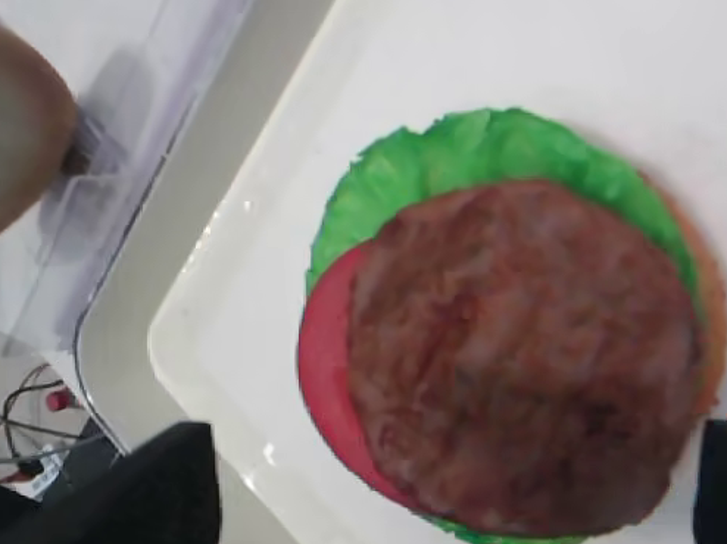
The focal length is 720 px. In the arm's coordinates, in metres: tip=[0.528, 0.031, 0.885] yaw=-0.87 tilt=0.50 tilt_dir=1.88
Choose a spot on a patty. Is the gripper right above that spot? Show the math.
Patty: pixel (530, 352)
Spot straight below the gripper: (604, 352)
Error right in the image ≈ 0.002 m
Error up in the image ≈ 0.014 m
Image right, in the arm's axes = (cos(yaw), sin(yaw)) = (cos(-0.87), sin(-0.87)) = (0.645, -0.764)
Image up, in the arm's axes = (-sin(yaw), cos(yaw)) = (0.764, 0.645)
Move = error right * image right + error up * image up = 0.002 * (0.645, -0.764) + 0.014 * (0.764, 0.645) = (0.012, 0.008) m
Target = tip + move = (0.528, 0.031) + (0.012, 0.008) = (0.540, 0.039) m
Distance to move = sqrt(0.012^2 + 0.008^2) = 0.014 m
Lined up (within 0.02 m)? 0.014 < 0.02, so yes
